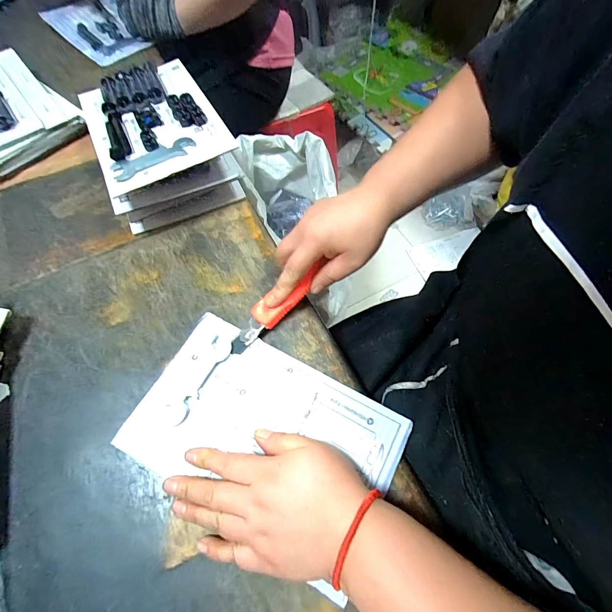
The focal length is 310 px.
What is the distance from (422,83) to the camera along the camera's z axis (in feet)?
4.582

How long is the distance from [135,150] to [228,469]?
36.4 cm

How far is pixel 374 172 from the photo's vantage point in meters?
0.300

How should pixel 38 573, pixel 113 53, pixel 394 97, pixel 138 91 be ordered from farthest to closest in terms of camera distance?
pixel 394 97 → pixel 113 53 → pixel 138 91 → pixel 38 573

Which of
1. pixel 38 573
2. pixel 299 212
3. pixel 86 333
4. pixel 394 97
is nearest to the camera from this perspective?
pixel 38 573

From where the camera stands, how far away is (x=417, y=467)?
11.52 inches

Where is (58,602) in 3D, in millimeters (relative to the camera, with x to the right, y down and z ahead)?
(-193, 231, 241)

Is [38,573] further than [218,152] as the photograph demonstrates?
No

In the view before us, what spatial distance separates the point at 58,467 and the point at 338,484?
0.844ft

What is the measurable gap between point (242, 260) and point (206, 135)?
152 millimetres

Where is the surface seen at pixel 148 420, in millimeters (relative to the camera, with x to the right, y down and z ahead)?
(-150, 110, 296)

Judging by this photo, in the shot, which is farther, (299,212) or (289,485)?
(299,212)

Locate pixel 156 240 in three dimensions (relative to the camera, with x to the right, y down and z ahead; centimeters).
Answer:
(-18.9, -8.3, 39.1)

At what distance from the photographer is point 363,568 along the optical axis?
199mm

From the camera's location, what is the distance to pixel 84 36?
596 mm

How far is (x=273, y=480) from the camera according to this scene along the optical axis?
243 millimetres

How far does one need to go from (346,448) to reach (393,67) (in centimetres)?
176.4

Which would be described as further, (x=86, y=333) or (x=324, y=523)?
(x=86, y=333)

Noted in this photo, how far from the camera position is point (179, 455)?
0.282 m

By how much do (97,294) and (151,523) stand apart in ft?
0.801

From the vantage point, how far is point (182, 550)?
0.836ft

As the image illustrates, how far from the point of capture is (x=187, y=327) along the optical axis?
13.39 inches

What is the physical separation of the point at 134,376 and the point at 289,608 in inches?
9.52
